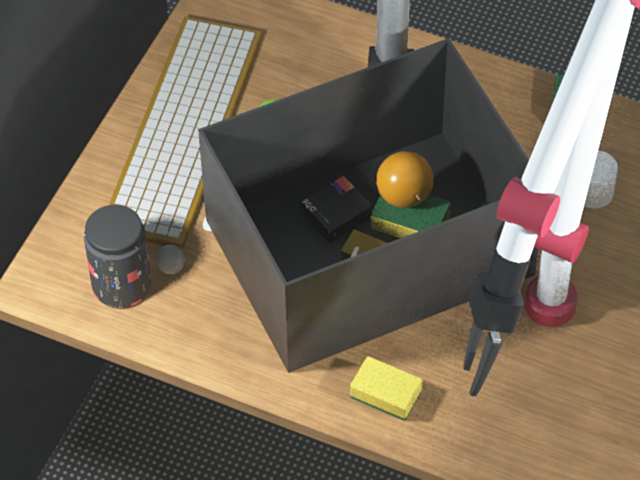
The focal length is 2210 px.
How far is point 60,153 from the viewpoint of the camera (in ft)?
11.68

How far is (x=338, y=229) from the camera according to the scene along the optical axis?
3.28 meters

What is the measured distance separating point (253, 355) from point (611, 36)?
74.7cm

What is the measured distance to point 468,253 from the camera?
10.257ft

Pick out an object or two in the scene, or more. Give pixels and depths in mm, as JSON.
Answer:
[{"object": "sponge", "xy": [386, 388], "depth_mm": 3106}, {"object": "keyboard", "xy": [174, 120], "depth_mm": 3413}]

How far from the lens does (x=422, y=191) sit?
127.29 inches

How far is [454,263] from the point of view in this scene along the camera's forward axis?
3130 mm

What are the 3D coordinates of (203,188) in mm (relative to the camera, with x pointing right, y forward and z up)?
(-172, 3254, 76)

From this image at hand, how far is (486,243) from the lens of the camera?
3127mm

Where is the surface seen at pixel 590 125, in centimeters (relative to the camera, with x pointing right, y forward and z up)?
(35.8, 292.1, 15.2)

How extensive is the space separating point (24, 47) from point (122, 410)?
3.231 ft

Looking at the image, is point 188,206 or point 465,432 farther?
point 188,206

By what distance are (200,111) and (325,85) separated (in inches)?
12.14

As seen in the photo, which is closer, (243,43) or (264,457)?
(243,43)

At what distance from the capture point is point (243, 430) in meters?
4.03

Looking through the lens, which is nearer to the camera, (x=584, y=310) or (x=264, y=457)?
(x=584, y=310)

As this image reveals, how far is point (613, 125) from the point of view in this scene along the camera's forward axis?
342.0cm

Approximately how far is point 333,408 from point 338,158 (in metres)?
0.42
